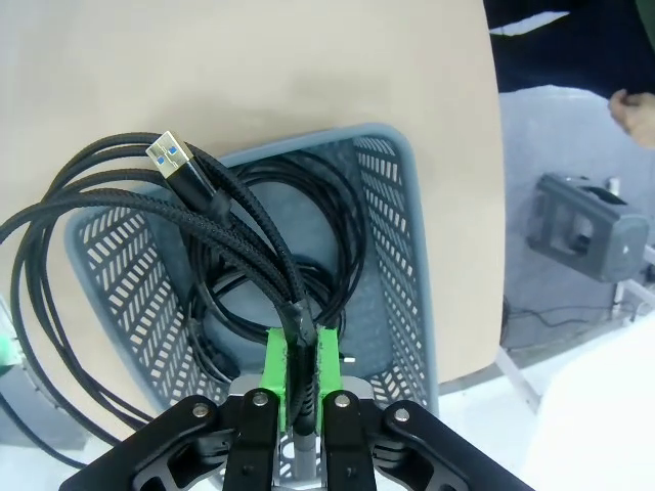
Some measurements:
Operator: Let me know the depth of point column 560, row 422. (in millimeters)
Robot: 560 mm
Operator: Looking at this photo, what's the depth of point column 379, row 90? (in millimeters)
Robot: 305 mm
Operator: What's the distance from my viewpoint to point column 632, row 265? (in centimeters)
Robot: 106.2 cm
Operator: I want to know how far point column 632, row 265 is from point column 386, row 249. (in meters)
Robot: 1.330 m
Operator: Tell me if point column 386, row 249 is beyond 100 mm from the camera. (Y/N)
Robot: Y
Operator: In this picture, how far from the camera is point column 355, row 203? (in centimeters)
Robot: 33.1 cm
